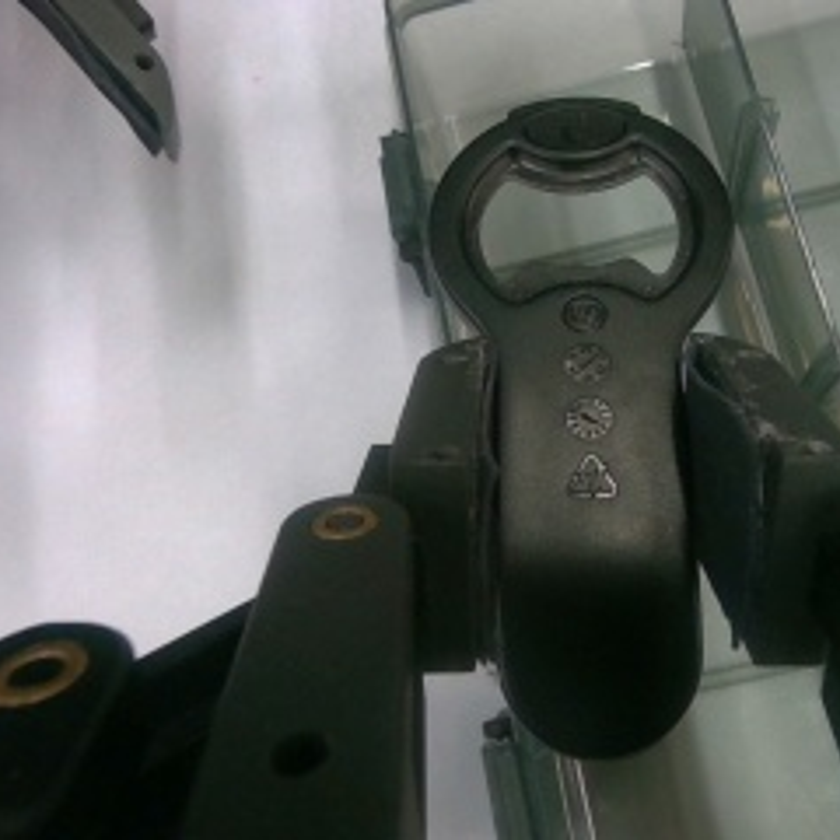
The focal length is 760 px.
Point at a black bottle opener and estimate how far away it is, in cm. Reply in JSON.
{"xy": [582, 323], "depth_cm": 9.3}
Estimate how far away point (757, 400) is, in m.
0.08
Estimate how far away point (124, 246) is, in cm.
19.8
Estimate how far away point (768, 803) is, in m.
0.14
